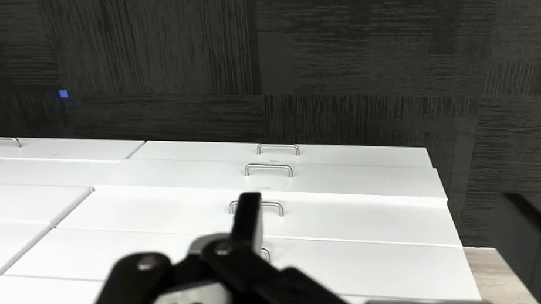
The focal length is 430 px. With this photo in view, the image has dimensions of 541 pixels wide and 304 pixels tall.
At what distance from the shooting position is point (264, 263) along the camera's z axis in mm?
109

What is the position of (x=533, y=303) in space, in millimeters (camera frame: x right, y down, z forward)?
(903, 523, 1411)

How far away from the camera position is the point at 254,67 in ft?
3.93

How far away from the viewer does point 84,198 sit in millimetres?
976

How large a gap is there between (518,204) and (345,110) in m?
1.08

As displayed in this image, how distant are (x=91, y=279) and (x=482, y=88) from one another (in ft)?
3.32

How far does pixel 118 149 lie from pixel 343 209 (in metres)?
0.67

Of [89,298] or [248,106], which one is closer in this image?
[89,298]

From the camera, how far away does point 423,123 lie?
1.18 meters

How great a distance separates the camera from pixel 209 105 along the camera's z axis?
4.173 ft

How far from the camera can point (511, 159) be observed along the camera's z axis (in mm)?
1186

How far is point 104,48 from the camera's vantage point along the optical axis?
4.122 feet

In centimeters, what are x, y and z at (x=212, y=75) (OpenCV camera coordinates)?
(-16.2, -21.4, 123.1)

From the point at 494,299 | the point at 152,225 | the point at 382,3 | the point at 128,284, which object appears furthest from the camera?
the point at 494,299

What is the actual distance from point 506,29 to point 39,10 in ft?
4.05

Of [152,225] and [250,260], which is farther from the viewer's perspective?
[152,225]

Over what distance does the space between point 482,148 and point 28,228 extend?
3.695ft

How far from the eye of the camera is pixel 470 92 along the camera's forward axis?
44.14 inches

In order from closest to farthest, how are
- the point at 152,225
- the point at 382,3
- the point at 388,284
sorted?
the point at 388,284 → the point at 152,225 → the point at 382,3

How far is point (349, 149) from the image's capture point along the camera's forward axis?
3.747ft

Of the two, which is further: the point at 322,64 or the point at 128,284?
the point at 322,64

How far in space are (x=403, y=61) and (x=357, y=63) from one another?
0.390 ft

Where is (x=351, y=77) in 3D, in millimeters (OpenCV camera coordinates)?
(221, -202, 1159)
